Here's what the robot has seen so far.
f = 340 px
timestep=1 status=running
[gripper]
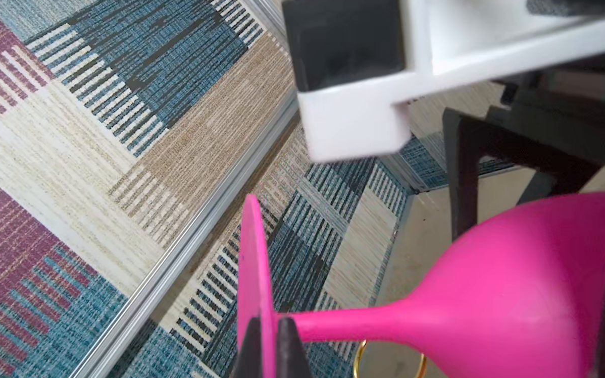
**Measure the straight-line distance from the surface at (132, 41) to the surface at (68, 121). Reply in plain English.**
Straight line: 16.6 centimeters.

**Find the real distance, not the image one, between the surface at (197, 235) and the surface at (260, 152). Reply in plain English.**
It comes to 16.9 centimeters.

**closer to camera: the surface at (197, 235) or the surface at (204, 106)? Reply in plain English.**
The surface at (197, 235) is in front.

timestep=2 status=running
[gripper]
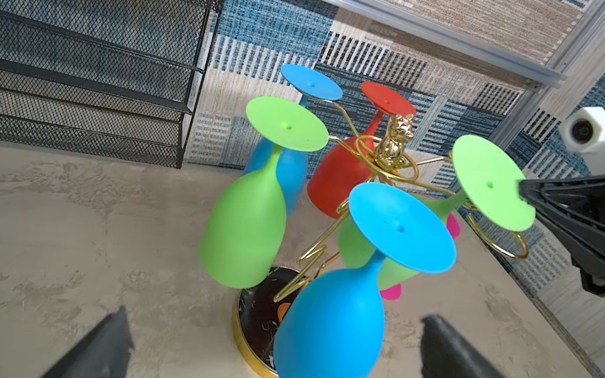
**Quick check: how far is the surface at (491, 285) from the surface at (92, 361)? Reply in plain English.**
Straight line: 85.5 centimeters.

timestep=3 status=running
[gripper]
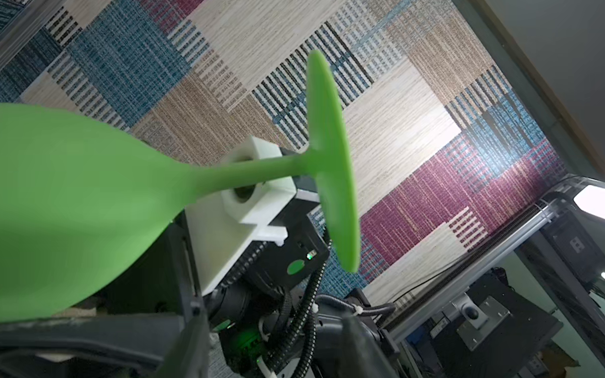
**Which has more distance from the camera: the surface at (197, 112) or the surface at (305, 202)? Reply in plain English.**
That's the surface at (197, 112).

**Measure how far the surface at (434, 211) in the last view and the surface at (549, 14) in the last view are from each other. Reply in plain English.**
Around 188.1 centimeters.

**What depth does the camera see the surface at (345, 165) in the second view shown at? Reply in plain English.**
Roughly 46.1 centimeters.

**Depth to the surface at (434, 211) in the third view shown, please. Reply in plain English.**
80.5 centimeters from the camera.

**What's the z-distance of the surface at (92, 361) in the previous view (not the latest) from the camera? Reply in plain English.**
Roughly 7.9 centimeters.

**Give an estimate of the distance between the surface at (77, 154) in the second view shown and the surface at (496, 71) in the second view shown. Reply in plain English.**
90.0 centimeters or so.

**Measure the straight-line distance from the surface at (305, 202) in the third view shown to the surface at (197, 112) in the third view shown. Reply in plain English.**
About 60.1 centimeters, straight-line.

